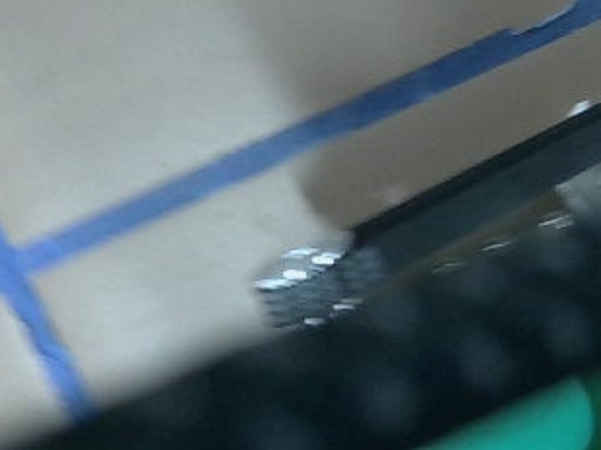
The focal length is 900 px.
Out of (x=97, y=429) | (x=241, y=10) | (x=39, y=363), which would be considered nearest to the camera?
(x=97, y=429)

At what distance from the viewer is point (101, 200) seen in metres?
0.27

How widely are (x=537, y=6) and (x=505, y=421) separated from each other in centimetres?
15.7

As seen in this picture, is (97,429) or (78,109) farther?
(78,109)

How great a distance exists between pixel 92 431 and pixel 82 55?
0.17 meters

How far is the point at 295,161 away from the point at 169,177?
37 millimetres

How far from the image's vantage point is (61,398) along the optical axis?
290 millimetres

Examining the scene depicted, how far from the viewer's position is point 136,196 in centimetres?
26.9

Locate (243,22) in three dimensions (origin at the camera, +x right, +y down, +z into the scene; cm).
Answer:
(-1.6, -5.8, 25.6)

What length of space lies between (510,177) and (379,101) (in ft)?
0.15

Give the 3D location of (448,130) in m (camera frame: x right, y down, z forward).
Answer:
(0.043, -0.027, 0.258)

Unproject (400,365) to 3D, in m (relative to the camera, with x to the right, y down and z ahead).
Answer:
(0.013, 0.019, 0.120)

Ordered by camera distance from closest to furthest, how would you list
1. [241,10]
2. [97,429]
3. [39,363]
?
1. [97,429]
2. [241,10]
3. [39,363]

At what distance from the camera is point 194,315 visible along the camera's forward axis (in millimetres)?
275

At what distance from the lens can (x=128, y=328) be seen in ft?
0.92

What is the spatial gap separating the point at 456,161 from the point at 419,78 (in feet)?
0.09

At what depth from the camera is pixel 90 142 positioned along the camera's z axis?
0.27 m

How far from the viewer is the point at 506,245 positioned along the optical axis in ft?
0.47

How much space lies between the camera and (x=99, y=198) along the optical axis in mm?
271

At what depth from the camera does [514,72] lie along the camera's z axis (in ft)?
0.83

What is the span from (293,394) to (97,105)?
168mm

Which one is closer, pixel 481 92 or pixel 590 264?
pixel 590 264
